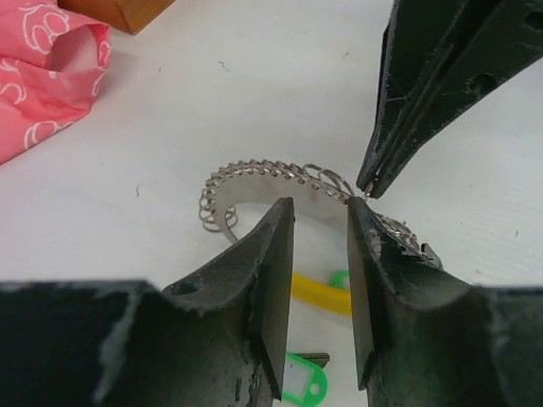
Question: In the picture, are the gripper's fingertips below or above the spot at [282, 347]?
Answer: above

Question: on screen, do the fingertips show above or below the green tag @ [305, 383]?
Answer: above

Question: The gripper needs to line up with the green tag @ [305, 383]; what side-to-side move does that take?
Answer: left: 0.009 m

